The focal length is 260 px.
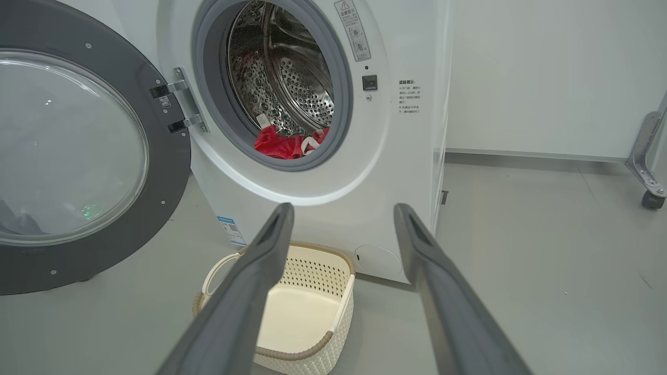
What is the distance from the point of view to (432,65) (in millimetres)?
320

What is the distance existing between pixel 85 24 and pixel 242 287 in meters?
0.539

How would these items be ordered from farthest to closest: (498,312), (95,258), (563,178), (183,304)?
1. (563,178)
2. (183,304)
3. (498,312)
4. (95,258)

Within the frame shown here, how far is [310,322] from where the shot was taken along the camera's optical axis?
0.563 metres

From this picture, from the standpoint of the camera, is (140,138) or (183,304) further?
(183,304)

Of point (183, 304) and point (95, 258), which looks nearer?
point (95, 258)

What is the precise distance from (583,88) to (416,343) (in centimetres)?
83.3

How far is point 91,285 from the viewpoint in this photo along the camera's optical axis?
0.761 meters

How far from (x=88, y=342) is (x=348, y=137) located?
780 millimetres

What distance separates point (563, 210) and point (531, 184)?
149 mm

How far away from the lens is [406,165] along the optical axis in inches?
16.19

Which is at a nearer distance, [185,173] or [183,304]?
[185,173]

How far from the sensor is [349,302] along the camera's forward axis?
45.3 cm

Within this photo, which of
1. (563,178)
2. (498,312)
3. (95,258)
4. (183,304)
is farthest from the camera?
(563,178)

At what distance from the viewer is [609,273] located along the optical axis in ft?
1.803

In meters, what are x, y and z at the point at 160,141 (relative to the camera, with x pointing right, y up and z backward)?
(-0.326, 0.118, -0.479)

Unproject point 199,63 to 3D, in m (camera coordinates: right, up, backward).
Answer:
(-0.246, 0.259, -0.468)

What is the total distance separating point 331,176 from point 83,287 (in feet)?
2.815

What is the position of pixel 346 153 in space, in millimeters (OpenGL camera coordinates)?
(22, 92, -459)

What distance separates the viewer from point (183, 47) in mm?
463

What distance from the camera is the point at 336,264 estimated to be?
55.5cm

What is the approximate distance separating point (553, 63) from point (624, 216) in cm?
46.9

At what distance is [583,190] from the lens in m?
0.788
